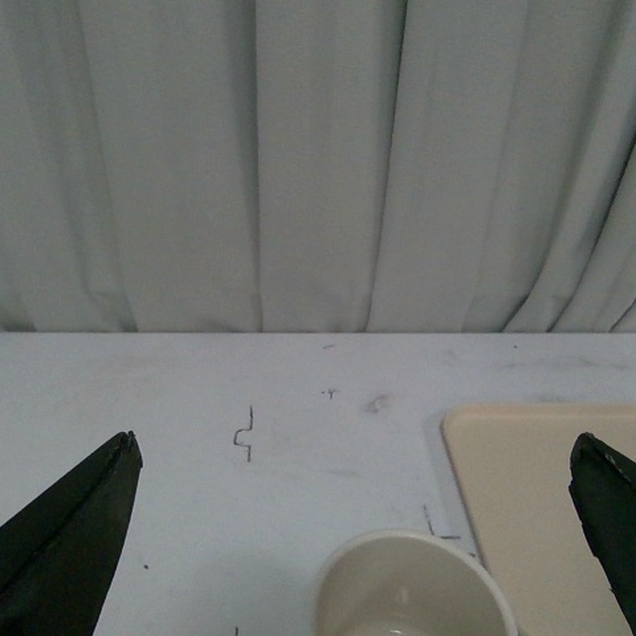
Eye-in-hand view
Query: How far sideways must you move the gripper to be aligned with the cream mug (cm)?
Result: 5.7 cm to the right.
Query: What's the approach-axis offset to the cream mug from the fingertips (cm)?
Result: 11.0 cm or so.
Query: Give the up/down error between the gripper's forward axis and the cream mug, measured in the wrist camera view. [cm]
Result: 21.4 cm down in the wrist view.
